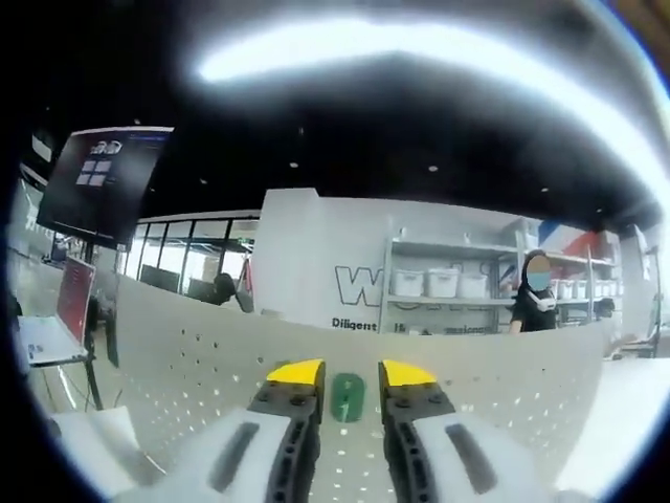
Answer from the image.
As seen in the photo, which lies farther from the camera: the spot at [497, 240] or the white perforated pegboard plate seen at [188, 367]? the spot at [497, 240]
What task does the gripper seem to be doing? It seems to be placing a small green piece on a perforated board or removing it.
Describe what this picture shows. A wide-angle view from a gripper with yellow-tipped jaws shows a small green piece on a pale perforated board, with an office-like room, shelves of white bins, a large screen and a person in the background.
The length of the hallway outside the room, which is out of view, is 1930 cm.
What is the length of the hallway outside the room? 1930 cm
